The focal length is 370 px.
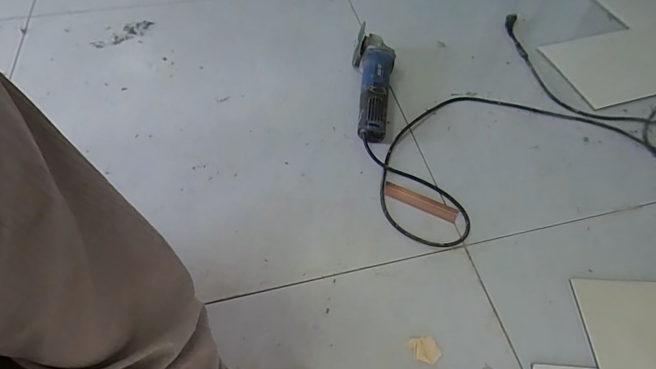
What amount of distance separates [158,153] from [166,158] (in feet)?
0.064

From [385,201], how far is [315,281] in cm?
18.7

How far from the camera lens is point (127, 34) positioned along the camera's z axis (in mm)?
806

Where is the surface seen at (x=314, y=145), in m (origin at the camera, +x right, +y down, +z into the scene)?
(-0.026, -0.075, 0.707)

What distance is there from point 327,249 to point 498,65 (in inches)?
22.42

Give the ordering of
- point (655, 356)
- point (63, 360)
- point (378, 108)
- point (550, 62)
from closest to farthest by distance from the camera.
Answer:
point (63, 360) < point (655, 356) < point (378, 108) < point (550, 62)

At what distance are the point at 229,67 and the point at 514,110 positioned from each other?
59.6 cm

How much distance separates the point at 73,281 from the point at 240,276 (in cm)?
35.1

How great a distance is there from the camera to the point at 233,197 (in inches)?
25.27

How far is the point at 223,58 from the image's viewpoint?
31.55 inches

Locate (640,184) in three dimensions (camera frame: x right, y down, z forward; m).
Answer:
(0.540, -0.001, 0.635)

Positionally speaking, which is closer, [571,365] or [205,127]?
[571,365]

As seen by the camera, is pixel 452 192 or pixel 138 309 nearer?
pixel 138 309

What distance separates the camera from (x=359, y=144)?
695 millimetres

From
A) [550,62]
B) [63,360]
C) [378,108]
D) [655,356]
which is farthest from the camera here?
[550,62]

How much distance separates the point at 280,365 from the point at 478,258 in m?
0.344

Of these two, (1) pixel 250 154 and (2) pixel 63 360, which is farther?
(1) pixel 250 154

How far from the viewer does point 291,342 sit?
524 millimetres

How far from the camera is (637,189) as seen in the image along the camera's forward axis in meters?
0.631

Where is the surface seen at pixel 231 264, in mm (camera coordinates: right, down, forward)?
(-151, 125, 577)

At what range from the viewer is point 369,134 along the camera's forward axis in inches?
26.88

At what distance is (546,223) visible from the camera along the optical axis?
2.017 ft

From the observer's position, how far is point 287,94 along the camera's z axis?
77.7cm
